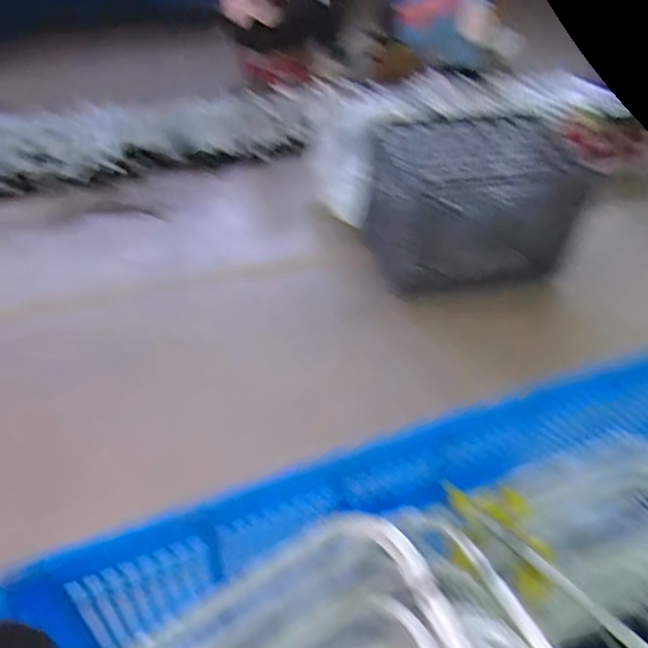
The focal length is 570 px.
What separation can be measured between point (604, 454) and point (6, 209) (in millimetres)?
2263

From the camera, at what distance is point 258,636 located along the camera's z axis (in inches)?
26.18

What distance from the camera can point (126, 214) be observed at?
2.321m

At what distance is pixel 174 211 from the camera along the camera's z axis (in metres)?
2.319

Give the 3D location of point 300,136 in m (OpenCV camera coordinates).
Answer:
(-0.099, -0.793, 2.394)

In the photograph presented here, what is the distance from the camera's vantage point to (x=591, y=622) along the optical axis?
84.7 centimetres

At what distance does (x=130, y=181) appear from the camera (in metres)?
2.274

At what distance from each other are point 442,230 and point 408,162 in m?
0.233

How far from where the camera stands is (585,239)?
1853mm

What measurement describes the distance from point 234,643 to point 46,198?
2100 mm

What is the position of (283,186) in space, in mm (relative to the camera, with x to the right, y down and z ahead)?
(-168, -574, 2374)

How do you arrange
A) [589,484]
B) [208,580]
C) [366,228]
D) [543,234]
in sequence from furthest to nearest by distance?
[366,228]
[543,234]
[589,484]
[208,580]

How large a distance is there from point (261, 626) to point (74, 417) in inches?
70.32

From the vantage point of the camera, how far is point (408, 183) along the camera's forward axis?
5.414ft

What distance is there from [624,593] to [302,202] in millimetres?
1962

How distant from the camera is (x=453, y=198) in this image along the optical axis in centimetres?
167.9

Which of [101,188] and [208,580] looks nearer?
[208,580]

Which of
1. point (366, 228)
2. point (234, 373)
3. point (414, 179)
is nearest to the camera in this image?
point (414, 179)

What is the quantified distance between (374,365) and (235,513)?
5.096 feet

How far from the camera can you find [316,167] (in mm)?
2358

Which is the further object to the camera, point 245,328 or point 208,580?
point 245,328

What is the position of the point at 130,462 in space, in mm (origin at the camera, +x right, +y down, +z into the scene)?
(-774, 553, 2272)
